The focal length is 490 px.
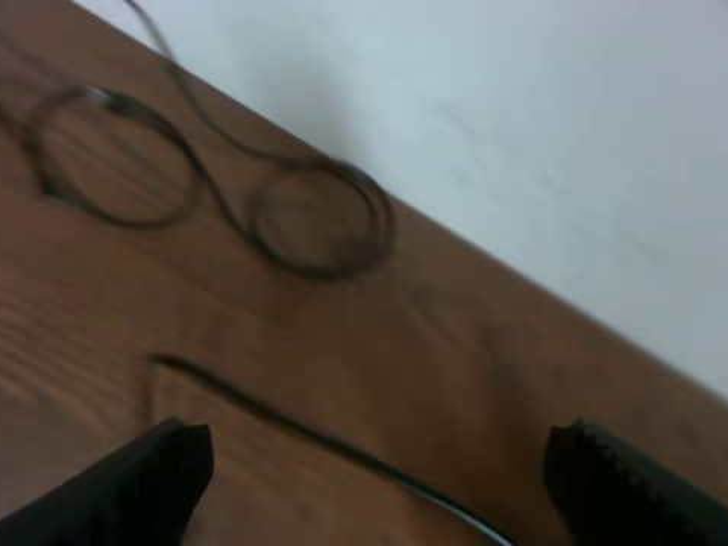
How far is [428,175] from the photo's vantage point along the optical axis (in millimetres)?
538

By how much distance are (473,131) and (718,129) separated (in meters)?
0.200

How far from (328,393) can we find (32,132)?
0.358 metres

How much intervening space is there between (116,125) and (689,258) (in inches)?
23.41

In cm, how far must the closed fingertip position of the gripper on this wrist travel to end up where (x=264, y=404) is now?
36.8

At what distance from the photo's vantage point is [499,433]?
1.727ft

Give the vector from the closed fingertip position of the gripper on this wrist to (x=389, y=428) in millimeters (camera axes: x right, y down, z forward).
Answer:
(22, 118, 384)

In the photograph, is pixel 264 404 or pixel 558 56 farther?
pixel 264 404

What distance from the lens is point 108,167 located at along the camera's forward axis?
0.466m

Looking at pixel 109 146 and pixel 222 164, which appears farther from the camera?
pixel 222 164

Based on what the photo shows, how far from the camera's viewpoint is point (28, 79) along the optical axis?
1.529ft

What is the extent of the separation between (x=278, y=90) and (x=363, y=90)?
0.097 m

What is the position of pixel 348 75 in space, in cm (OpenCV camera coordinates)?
(-1.5, -18.9, 47.0)

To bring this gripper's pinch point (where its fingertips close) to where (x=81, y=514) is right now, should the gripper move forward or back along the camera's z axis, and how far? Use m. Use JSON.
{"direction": "back", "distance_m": 0.032}

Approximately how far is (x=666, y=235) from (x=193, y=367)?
0.473 metres

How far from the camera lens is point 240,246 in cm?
48.8

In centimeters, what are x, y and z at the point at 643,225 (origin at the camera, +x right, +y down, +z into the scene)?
(28.3, -4.8, 48.6)

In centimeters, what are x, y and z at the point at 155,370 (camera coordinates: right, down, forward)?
(-17.4, 8.2, 41.8)

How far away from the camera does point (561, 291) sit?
62.0cm

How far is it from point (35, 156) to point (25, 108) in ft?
0.170

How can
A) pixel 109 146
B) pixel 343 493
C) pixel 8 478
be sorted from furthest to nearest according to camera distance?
pixel 109 146, pixel 343 493, pixel 8 478

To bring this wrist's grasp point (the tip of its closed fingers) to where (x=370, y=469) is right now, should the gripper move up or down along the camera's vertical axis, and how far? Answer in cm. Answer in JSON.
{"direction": "down", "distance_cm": 14.9}

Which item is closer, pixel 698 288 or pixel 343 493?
pixel 343 493

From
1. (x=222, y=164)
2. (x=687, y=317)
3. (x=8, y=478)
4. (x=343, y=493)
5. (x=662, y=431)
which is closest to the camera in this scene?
(x=8, y=478)

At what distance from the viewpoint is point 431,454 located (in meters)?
0.487

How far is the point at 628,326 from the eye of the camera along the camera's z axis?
0.629 metres

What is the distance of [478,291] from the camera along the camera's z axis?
0.586 meters
